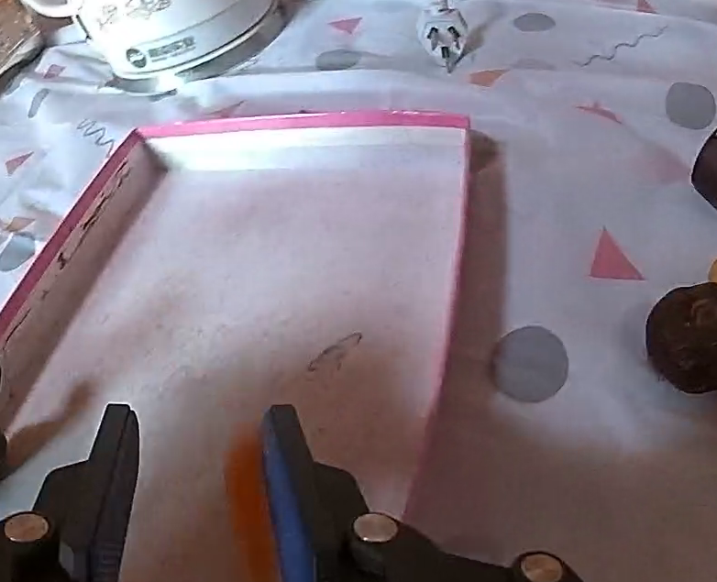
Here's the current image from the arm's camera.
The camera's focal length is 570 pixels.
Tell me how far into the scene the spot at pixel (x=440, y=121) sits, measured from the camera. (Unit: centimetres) 24.8 cm
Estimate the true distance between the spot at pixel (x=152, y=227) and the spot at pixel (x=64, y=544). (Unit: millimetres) 227 mm
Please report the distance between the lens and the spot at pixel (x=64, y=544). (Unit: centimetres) 6.8 cm
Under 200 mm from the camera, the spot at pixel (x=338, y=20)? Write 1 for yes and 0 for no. 0
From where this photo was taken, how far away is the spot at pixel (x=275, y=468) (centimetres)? 10.2 cm
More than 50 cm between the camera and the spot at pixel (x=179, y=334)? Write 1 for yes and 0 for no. 0
